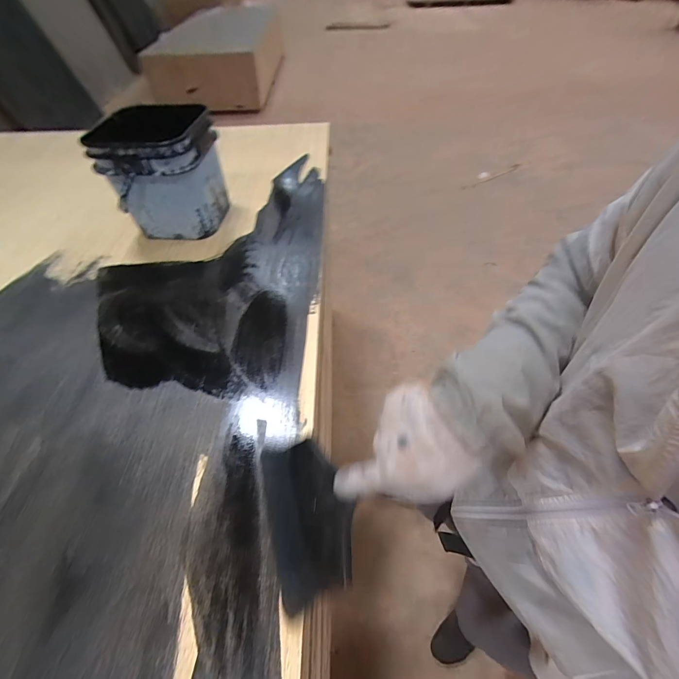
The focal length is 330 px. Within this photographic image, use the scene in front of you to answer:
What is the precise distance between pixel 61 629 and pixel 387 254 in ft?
6.988

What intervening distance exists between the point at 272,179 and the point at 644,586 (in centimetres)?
98.0

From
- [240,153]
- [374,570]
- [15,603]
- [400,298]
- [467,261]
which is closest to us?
[15,603]

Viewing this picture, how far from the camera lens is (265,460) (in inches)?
16.99

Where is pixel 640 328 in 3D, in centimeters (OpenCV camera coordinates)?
(20.3, -0.7, 22.5)

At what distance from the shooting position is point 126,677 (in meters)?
0.317

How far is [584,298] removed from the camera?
1.081 feet

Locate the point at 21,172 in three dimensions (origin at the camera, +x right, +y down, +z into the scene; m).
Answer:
(-0.913, -0.480, 0.960)

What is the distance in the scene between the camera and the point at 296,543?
0.371 m

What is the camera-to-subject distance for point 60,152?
1029mm

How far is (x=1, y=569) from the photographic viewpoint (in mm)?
371

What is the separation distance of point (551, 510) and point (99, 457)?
0.537 m

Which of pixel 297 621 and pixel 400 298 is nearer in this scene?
pixel 297 621

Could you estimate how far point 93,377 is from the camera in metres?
0.532

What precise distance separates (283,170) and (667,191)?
2.904 feet

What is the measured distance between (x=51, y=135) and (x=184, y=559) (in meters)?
1.405

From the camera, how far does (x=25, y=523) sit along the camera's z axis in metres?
0.399

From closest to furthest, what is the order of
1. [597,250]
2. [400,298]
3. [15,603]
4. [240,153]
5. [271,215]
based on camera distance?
[597,250] → [15,603] → [271,215] → [240,153] → [400,298]

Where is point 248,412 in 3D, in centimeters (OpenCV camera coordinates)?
(-12.9, 10.3, 47.4)

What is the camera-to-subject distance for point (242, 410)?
0.477 m

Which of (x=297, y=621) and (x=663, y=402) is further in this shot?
(x=297, y=621)

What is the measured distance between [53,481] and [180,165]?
0.537 m

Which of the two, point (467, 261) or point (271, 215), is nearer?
point (271, 215)
